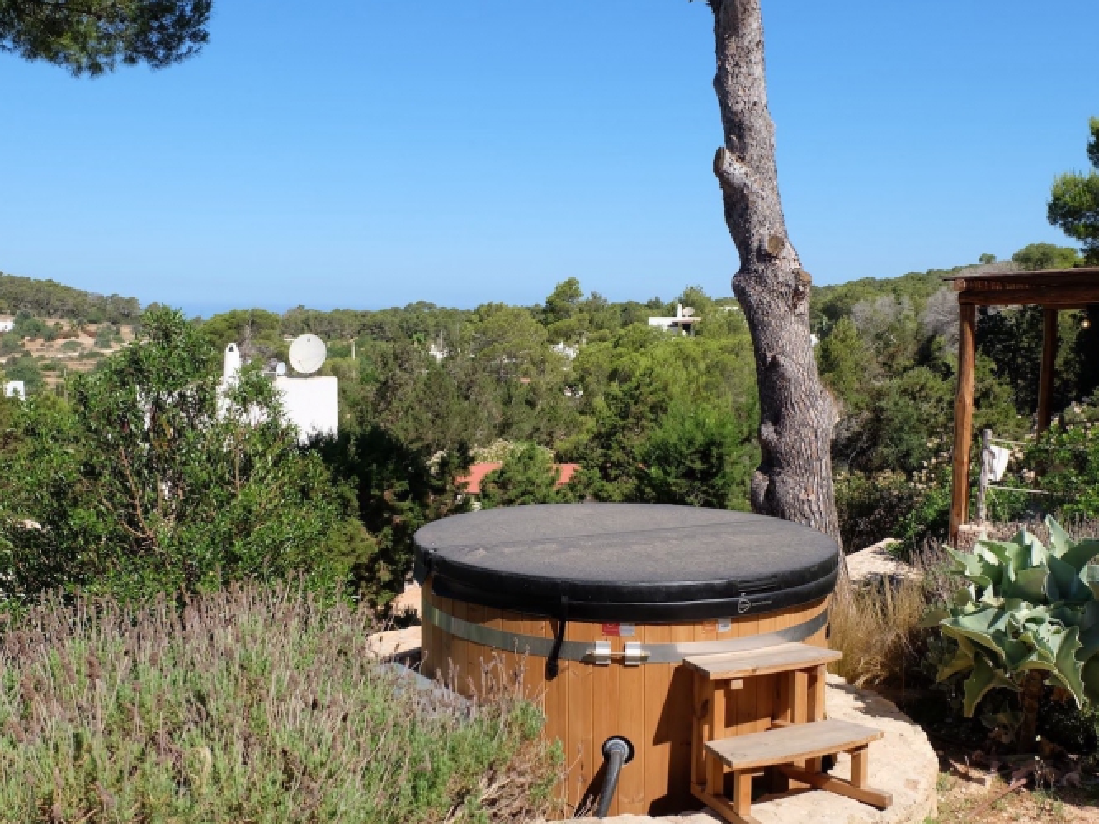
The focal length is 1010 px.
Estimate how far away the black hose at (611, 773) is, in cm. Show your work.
Opposite edges: (615, 735), (605, 817)
True size ≈ 30.3 cm
Size in pixels = √((615 - 605)² + (817 - 735)²) = 83 px
Distance from the camera = focal length · true size / size in pixels = 1010 · 30.3 / 83 = 368.7 cm
